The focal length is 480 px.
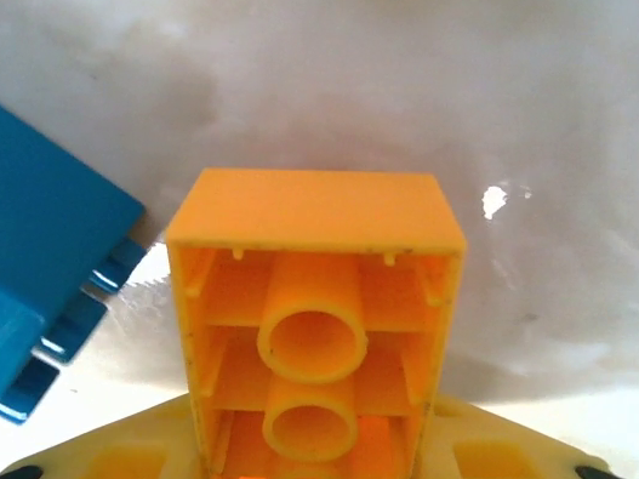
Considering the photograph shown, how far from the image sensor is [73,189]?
71 mm

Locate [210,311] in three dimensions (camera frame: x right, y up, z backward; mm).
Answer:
(-13, -8, -56)

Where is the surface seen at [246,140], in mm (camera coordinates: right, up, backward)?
(-12, 16, -75)

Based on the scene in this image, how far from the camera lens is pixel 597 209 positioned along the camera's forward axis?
78 mm

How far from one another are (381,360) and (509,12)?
0.050 m

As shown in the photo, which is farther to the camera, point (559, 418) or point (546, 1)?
point (559, 418)

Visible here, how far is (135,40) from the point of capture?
2.70 inches

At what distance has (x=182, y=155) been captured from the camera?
76 mm

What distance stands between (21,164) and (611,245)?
0.094 metres

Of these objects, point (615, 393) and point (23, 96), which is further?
point (615, 393)

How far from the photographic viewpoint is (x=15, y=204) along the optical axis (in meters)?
0.062

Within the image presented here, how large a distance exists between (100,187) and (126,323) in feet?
0.100

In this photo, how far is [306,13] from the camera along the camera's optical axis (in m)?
0.066

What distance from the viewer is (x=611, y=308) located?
0.283 ft

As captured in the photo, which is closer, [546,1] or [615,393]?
[546,1]

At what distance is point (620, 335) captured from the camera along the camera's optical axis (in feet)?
0.291

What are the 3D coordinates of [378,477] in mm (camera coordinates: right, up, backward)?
(8, -34, -68)

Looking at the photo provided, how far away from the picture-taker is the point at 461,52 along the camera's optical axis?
0.222ft

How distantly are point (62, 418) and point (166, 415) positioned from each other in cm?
4.6
